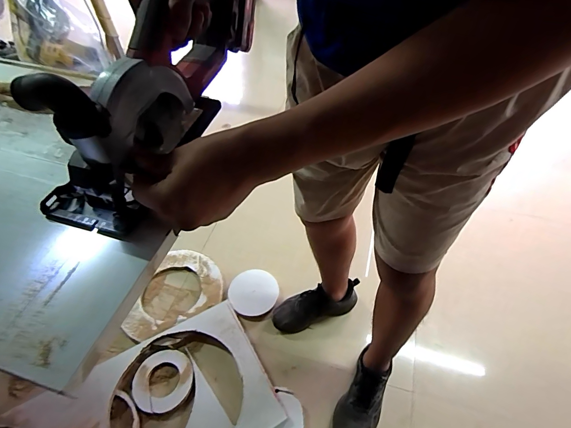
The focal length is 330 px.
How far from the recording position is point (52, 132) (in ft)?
1.408

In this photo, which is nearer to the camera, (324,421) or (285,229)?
(324,421)

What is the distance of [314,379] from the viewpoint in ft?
3.071

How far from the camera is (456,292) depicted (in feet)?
3.580

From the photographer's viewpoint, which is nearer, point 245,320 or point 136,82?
point 136,82

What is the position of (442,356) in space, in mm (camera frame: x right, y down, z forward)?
(462, 419, 966)

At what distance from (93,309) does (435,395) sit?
94.1 cm

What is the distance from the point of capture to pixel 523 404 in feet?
2.976

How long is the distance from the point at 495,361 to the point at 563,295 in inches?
16.07

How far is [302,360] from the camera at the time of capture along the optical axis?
3.187 feet

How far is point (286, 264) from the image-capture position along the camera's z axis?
1.120 m

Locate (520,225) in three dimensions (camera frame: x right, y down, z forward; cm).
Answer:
(92.2, 4.7, 128.6)

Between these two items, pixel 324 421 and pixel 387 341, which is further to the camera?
pixel 324 421

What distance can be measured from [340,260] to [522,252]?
2.794 feet

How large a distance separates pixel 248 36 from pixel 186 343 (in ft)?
2.851

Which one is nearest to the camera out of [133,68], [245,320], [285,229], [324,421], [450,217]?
[133,68]

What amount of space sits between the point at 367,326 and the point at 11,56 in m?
2.353

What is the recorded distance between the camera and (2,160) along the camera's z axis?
0.404 metres

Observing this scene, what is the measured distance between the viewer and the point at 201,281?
3.669 ft

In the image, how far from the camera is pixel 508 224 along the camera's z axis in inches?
51.01

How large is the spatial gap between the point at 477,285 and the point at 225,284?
0.881 metres

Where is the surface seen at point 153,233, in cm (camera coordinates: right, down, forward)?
(-13.0, 2.0, 32.7)

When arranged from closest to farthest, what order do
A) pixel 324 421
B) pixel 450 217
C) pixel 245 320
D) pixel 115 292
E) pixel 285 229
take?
pixel 115 292
pixel 450 217
pixel 324 421
pixel 245 320
pixel 285 229
